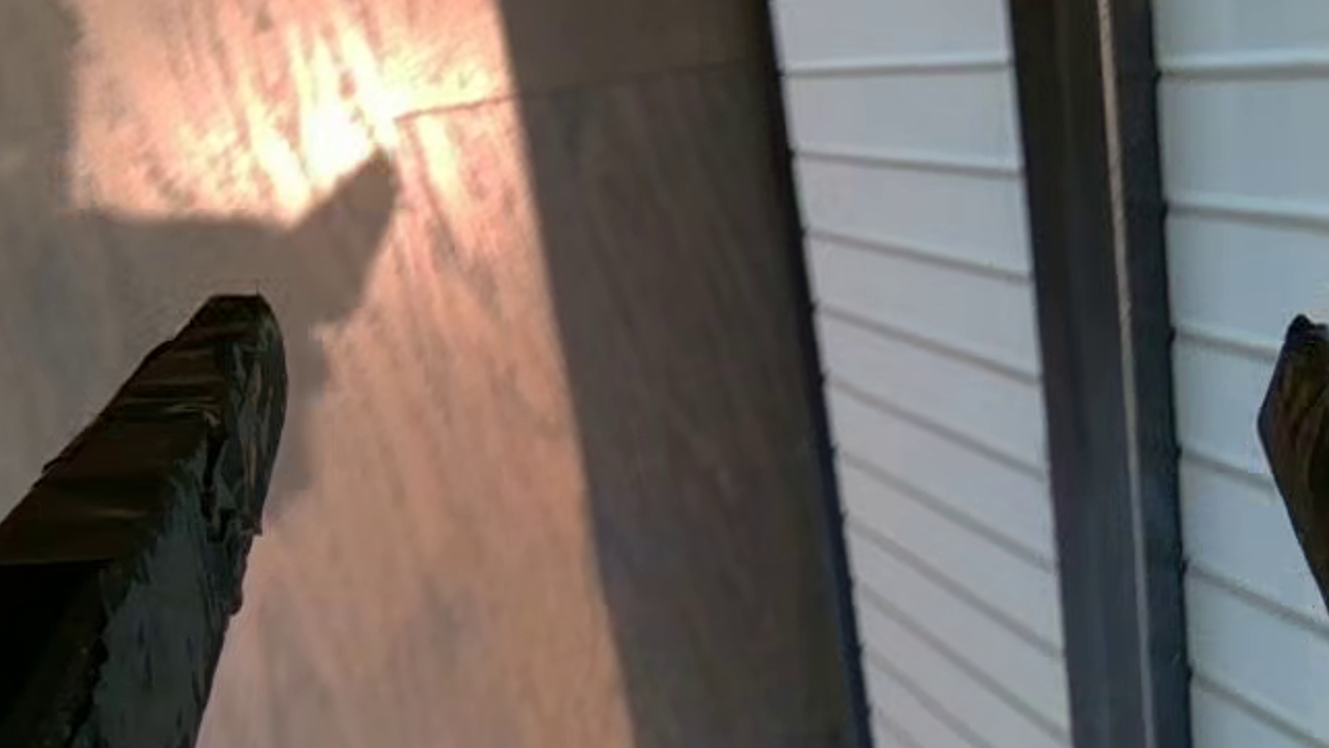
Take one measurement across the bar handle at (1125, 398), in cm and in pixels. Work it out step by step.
Real span ≈ 2.2 cm
Endpoints: (1046, 404), (1172, 395)
Apparent span = √((1172 − 1046)² + (404 − 395)²) = 126 px
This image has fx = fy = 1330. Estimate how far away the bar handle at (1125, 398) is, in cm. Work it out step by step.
Distance from the camera = focal length × real span / apparent span = 1330 × 2.2 / 126 = 23.2 cm
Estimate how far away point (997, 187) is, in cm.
25.1
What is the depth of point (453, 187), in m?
0.45
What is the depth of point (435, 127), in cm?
43.8
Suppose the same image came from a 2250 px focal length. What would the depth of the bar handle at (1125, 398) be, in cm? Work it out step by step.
Distance from the camera = focal length × real span / apparent span = 2250 × 2.2 / 126 = 39.3 cm
